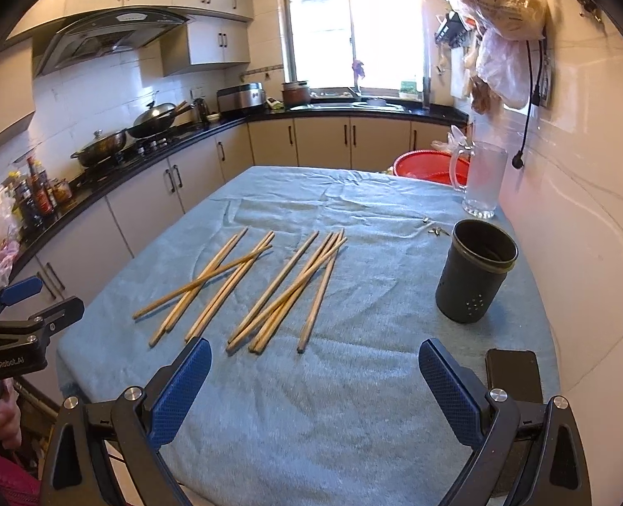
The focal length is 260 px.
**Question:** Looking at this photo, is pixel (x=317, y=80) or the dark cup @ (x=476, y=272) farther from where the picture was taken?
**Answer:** Pixel (x=317, y=80).

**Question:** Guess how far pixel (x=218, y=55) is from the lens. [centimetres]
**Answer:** ~142.0 centimetres.

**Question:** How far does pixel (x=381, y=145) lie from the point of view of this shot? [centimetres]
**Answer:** ~143.6 centimetres.

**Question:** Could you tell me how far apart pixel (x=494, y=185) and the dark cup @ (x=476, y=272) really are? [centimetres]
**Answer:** ~32.1 centimetres.

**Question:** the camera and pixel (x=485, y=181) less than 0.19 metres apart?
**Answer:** No.

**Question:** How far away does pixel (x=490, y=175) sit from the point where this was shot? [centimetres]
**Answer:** ~40.2 centimetres.

